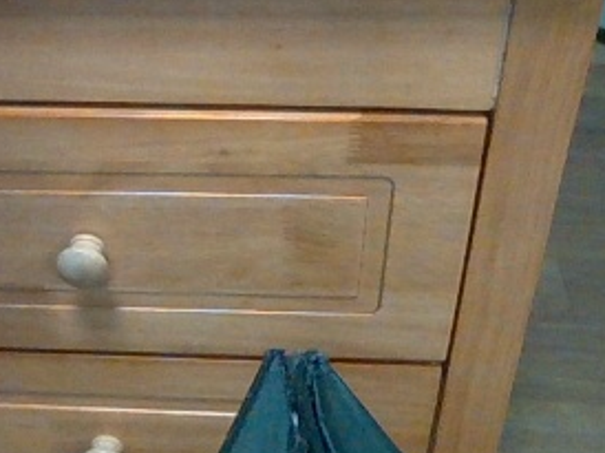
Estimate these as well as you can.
### Can you estimate how far the round knob seen at (80, 261) is from pixel (171, 29) in cm? Number only.
12.0

### Can you estimate how far pixel (288, 85) is from pixel (550, 71) in cm? Number only.
11.1

### Can you estimate how far pixel (327, 204) is from pixel (462, 78) in cm? Number only.
8.4

### Can you estimate how far pixel (508, 334) is from pixel (506, 241) in cm? Number only.
6.0

### How far from the camera would you say the round knob seen at (80, 261) is in cm? Number only.
40.9

